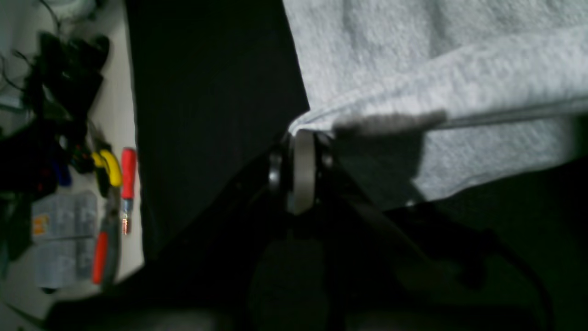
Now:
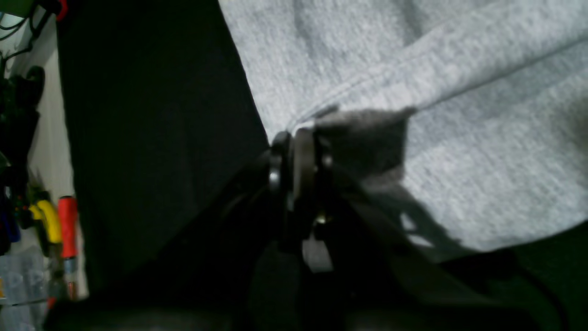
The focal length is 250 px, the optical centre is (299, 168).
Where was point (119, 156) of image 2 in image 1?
[180, 117]
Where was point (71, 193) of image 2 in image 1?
[134, 146]
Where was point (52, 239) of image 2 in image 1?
[113, 182]
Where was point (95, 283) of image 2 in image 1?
[149, 220]
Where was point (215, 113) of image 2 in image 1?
[268, 87]
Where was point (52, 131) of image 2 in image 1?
[117, 93]
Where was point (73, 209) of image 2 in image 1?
[134, 159]
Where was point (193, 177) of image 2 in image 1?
[244, 137]
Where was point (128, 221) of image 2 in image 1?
[184, 170]
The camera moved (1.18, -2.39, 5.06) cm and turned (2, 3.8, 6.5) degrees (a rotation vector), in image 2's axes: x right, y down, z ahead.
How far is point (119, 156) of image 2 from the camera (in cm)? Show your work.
Same point in image 1: (180, 117)
Lens distortion: small
Corrected for the turn = (180, 117) rotated by (-2, -3.8, -6.5) degrees = (155, 139)
Shift in x = 155 - 119 = 36 px
Pixels from centre = 155 - 299 = -144 px
Depth = (focal length * move right - pixels from centre * move ahead) / shift = (250 * 1.18 - (-144) * 5.06) / 36 = (295 - (-728.64)) / 36 = 1023.64 / 36 = 28.4 cm
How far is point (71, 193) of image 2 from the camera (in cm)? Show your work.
Same point in image 1: (134, 146)
Lens distortion: small
Corrected for the turn = (134, 146) rotated by (-2, -3.8, -6.5) degrees = (108, 175)
Shift in x = 108 - 71 = 37 px
Pixels from centre = 108 - 299 = -191 px
Depth = (focal length * move right - pixels from centre * move ahead) / shift = (250 * 1.18 - (-191) * 5.06) / 37 = (295 - (-966.46)) / 37 = 1261.46 / 37 = 34.1 cm
